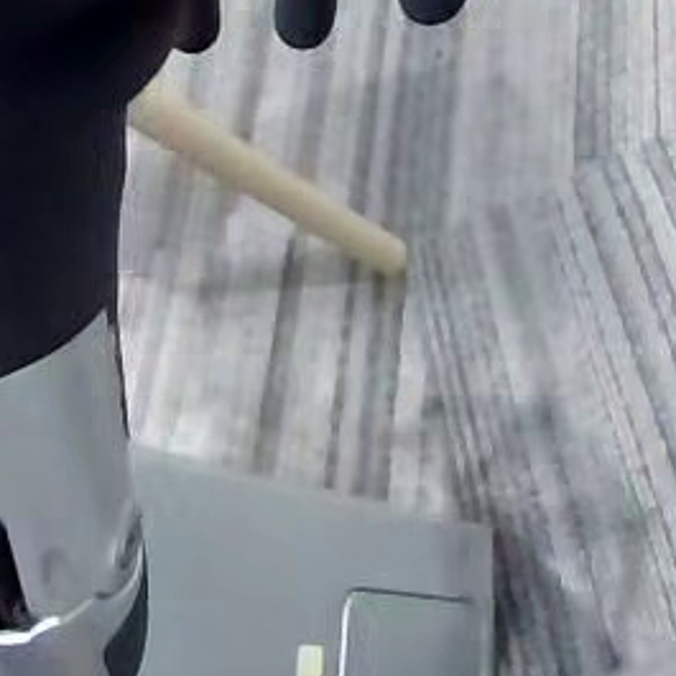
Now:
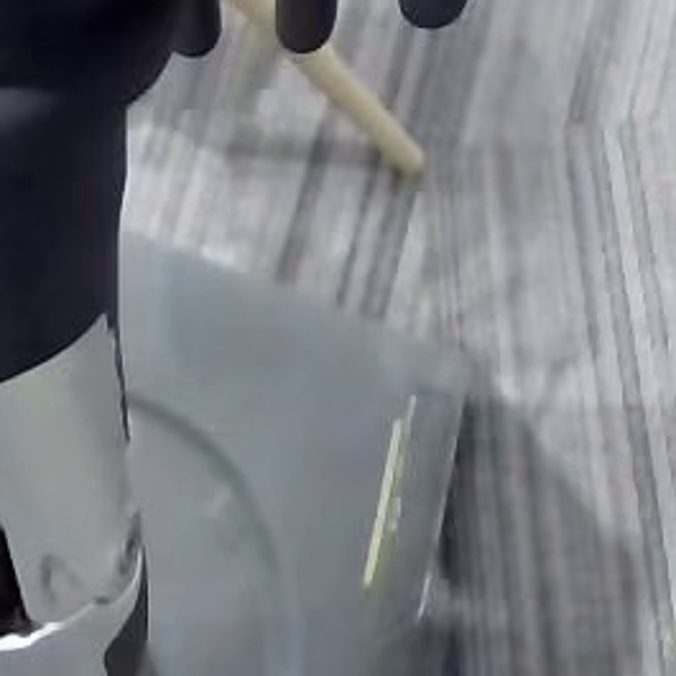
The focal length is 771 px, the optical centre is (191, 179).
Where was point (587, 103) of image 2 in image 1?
[596, 131]
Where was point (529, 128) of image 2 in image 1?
[528, 183]
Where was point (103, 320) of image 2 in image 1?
on the gripper
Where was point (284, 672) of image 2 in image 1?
out of view
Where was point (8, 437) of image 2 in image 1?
on the gripper
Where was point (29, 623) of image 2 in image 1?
on the gripper
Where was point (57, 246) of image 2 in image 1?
on the gripper
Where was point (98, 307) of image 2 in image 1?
on the gripper
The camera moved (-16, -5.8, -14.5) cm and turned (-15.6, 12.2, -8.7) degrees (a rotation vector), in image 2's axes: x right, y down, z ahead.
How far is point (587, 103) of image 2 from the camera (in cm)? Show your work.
Same point in image 1: (596, 131)
Lens distortion: small
Corrected for the turn = (596, 131) rotated by (15.6, -12.2, 8.7) degrees = (435, -26)
Parallax in x = 435 - 587 = -152 px
Pixels from centre = 435 - 191 = 244 px
Depth = (focal length * move right - pixels from centre * move ahead) / parallax = (771 * (-16) - 244 * (-14.5)) / (-152) = (-12336 - (-3538)) / (-152) = -8798 / (-152) = 57.9 cm
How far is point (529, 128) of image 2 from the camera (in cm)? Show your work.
Same point in image 1: (528, 183)
Lens distortion: small
Corrected for the turn = (528, 183) rotated by (15.6, -12.2, 8.7) degrees = (364, 13)
Parallax in x = 364 - 529 = -165 px
Pixels from centre = 364 - 191 = 173 px
Depth = (focal length * move right - pixels from centre * move ahead) / parallax = (771 * (-16) - 173 * (-14.5)) / (-165) = (-12336 - (-2508.5)) / (-165) = -9827.5 / (-165) = 59.6 cm
